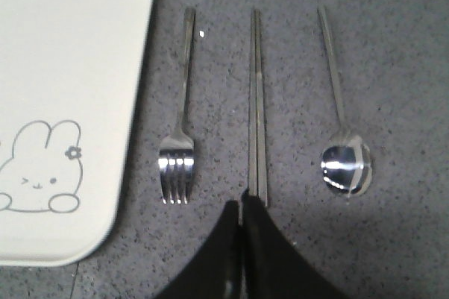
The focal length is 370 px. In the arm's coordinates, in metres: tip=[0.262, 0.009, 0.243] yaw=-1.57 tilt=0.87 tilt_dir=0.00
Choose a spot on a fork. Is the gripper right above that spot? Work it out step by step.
Fork: at (176, 147)
Where the gripper would land: (246, 279)
Error right in the image ≈ -0.048 m
Error up in the image ≈ 0.086 m
Image right, in the arm's axes = (cos(yaw), sin(yaw)) = (cos(-1.57), sin(-1.57)) = (0.001, -1.000)
Image up, in the arm's axes = (-sin(yaw), cos(yaw)) = (1.000, 0.001)
Move = error right × image right + error up × image up = -0.048 × (0.001, -1.000) + 0.086 × (1.000, 0.001) = (0.086, 0.048) m
Goal = tip + move = (0.262, 0.009) + (0.086, 0.048) = (0.348, 0.057) m
Length of the move = √(0.086² + 0.048²) = 0.098 m
Lined up (within 0.02 m)? 0.098 ≥ 0.02, so no
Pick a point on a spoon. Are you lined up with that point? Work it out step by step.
Spoon: at (347, 171)
Where the gripper would land: (246, 279)
Error right in the image ≈ 0.074 m
Error up in the image ≈ 0.071 m
Image right, in the arm's axes = (cos(yaw), sin(yaw)) = (cos(-1.57), sin(-1.57)) = (0.001, -1.000)
Image up, in the arm's axes = (-sin(yaw), cos(yaw)) = (1.000, 0.001)
Move = error right × image right + error up × image up = 0.074 × (0.001, -1.000) + 0.071 × (1.000, 0.001) = (0.071, -0.074) m
Goal = tip + move = (0.262, 0.009) + (0.071, -0.074) = (0.333, -0.065) m
Length of the move = √(0.071² + (-0.074)²) = 0.103 m
Lined up (within 0.02 m)? 0.103 ≥ 0.02, so no
